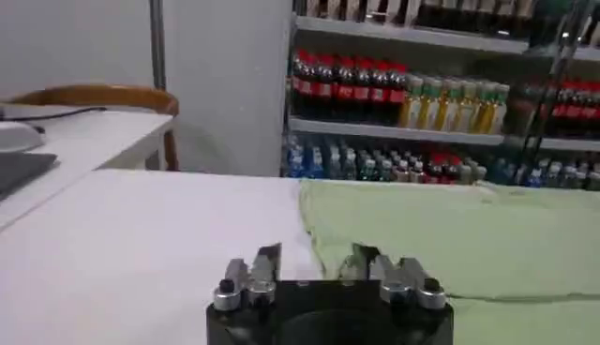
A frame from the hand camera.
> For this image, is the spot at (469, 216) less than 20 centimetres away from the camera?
no
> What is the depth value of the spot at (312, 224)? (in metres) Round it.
0.36
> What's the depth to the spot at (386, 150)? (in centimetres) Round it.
144
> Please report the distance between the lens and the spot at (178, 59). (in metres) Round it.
1.60
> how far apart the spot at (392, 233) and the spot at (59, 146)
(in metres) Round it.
0.56
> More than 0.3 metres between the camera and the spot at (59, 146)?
yes
